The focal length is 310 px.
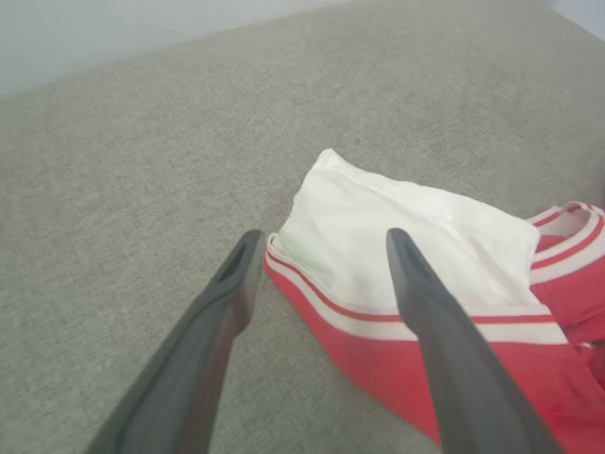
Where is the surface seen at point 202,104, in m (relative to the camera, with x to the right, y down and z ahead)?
(-0.076, -0.094, 0.241)

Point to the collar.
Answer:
[572,237]

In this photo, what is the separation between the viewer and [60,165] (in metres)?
0.21

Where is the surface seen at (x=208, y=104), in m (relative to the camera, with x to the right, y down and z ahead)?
(-0.072, -0.094, 0.242)

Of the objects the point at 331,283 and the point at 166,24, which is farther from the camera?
the point at 166,24

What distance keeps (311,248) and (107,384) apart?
0.368 ft

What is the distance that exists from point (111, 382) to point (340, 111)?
0.723ft

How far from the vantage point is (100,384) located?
0.15 meters

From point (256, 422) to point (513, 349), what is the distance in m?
0.12

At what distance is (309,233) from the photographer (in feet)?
0.56

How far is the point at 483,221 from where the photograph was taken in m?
0.16

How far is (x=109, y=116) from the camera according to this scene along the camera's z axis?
0.23 m

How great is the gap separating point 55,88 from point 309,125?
0.681 feet

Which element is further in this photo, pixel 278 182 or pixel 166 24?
pixel 166 24

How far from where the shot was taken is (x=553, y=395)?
0.13 meters

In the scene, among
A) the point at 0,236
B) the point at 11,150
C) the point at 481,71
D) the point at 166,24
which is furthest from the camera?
the point at 166,24

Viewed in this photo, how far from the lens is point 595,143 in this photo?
0.24 metres

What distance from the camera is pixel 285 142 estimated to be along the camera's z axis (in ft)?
0.73
